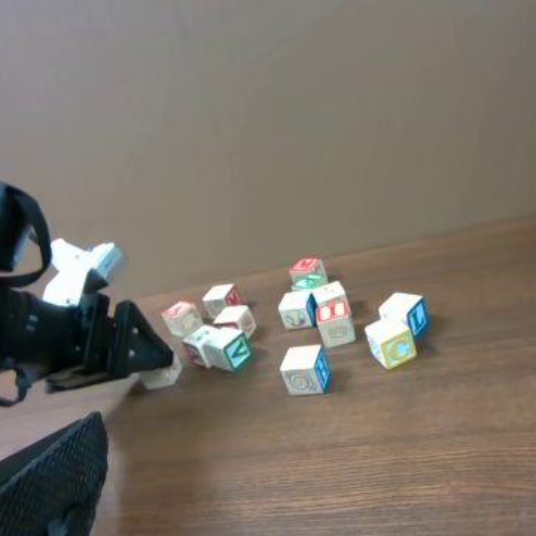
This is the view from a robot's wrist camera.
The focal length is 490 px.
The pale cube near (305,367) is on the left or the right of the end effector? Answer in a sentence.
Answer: With respect to the fingers, the pale cube near (305,367) is located on the left.
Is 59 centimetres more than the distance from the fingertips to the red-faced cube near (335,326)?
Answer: yes
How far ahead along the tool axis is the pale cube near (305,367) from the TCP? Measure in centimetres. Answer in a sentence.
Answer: Depth-wise, along the approach, the pale cube near (305,367) lies in front of the fingers by 25.1 centimetres.
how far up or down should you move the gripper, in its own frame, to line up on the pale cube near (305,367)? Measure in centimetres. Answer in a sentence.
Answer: The up/down offset of the pale cube near (305,367) from the tool axis, in the tool frame, is 16.6 centimetres down.
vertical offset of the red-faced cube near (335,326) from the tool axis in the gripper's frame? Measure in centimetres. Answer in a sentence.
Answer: The up/down move of the end effector in its own frame that lines it up with the red-faced cube near (335,326) is 16.6 centimetres down.
